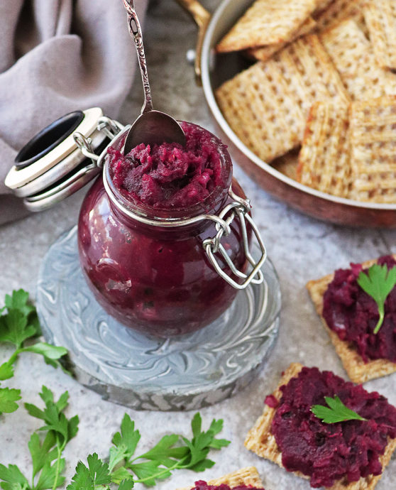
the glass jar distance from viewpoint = 339 mm.
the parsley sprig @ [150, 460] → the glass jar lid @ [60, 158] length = 132 mm.
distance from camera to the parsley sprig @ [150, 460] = 380 mm.
